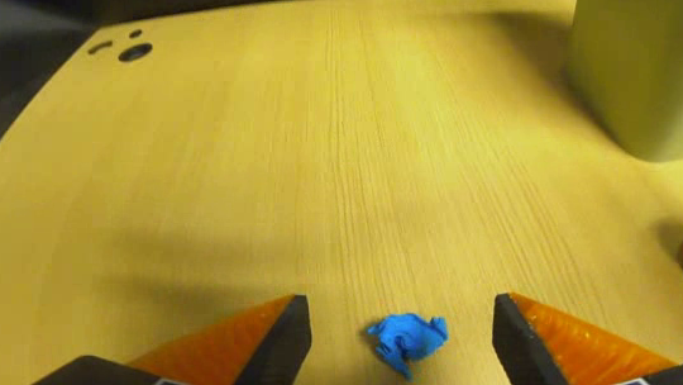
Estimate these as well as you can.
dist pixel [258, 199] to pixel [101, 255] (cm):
13.7
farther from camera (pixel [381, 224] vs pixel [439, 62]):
pixel [439, 62]
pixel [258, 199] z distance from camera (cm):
30.2
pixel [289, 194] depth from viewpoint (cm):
30.4
